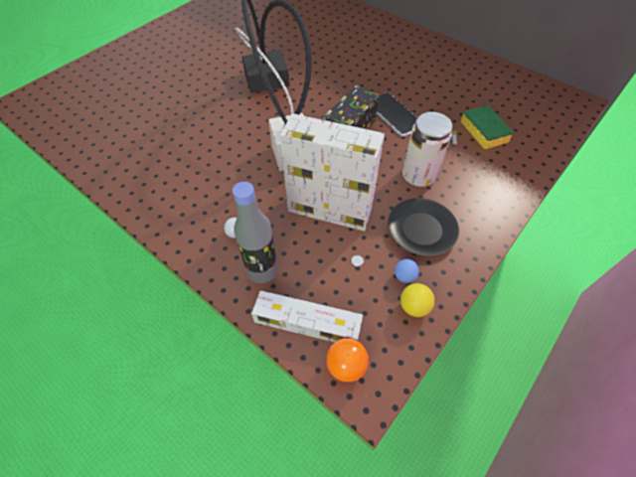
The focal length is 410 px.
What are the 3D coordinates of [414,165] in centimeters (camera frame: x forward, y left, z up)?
(83.7, -19.9, 15.0)

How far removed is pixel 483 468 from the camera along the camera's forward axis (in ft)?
4.015

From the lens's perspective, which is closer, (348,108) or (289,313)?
(289,313)

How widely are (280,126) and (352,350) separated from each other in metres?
0.497

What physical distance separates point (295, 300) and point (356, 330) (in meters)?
0.114

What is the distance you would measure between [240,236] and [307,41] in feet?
1.260

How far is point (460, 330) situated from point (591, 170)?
42.71 inches

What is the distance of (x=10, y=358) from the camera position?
1414mm

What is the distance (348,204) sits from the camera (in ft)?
2.514

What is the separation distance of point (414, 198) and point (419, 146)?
0.360 feet

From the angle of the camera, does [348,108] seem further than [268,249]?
Yes

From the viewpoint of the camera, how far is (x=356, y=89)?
948 millimetres

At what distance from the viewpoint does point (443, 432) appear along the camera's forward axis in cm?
127.8

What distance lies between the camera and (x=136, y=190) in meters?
0.882

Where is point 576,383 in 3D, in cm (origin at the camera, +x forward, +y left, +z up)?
(101.5, -64.5, -36.1)

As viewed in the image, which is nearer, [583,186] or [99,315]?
[99,315]

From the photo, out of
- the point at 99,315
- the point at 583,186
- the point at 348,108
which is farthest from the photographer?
the point at 583,186

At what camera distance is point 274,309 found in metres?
0.684

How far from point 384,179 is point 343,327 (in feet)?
1.228

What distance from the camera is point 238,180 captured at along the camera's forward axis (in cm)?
89.7

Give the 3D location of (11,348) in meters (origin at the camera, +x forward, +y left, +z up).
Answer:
(1.434, 1.080, -0.387)

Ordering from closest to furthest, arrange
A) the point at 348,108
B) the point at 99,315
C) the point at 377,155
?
1. the point at 377,155
2. the point at 348,108
3. the point at 99,315

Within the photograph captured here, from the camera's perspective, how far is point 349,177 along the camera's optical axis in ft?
2.314
